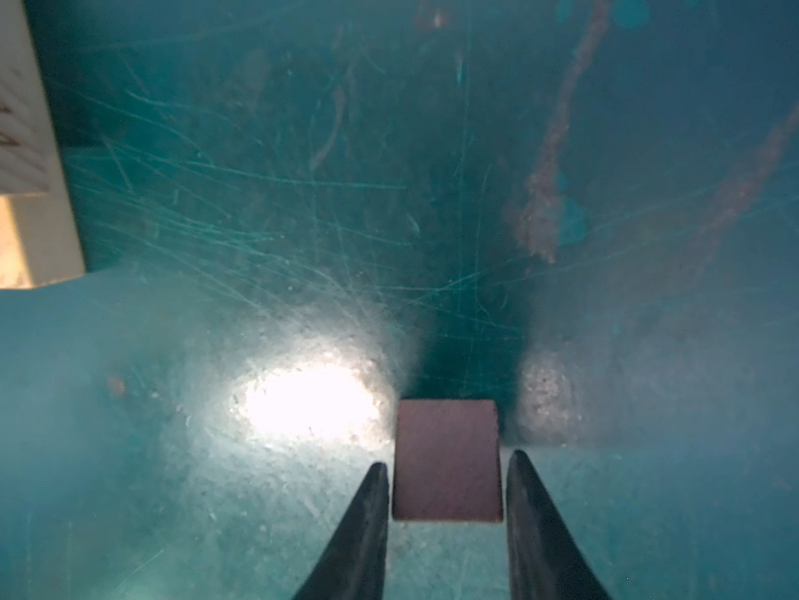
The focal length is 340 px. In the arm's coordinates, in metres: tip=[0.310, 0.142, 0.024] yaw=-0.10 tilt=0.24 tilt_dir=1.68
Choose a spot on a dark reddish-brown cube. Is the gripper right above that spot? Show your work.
Dark reddish-brown cube: pixel (447, 441)
Where the gripper would land: (426, 478)
Offset right in the image ≈ 0.005 m
Offset up in the image ≈ 0.010 m
Image right, in the arm's axes = (cos(yaw), sin(yaw)) = (cos(-0.10), sin(-0.10)) = (0.995, -0.100)
Image up, in the arm's axes = (-sin(yaw), cos(yaw)) = (0.100, 0.995)
Move = offset right × image right + offset up × image up = 0.005 × (0.995, -0.100) + 0.010 × (0.100, 0.995) = (0.006, 0.009) m
New position = tip + move = (0.310, 0.142) + (0.006, 0.009) = (0.316, 0.151) m
Distance to move = √(0.006² + 0.009²) = 0.011 m
Lined up (within 0.02 m)? 0.011 < 0.02, so yes
